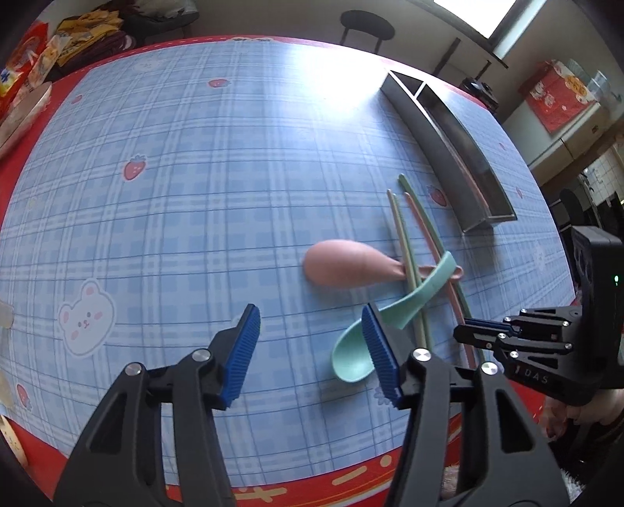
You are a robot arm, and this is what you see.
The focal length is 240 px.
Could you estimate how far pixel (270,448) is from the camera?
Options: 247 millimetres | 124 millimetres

124 millimetres

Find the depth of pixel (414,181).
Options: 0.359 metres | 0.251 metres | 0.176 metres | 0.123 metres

0.251 metres

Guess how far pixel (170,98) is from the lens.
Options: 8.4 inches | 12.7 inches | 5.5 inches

8.4 inches

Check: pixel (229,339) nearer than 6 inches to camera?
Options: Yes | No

Yes

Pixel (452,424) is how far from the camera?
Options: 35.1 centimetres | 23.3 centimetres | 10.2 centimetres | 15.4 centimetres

15.4 centimetres

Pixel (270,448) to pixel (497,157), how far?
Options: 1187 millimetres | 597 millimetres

597 millimetres

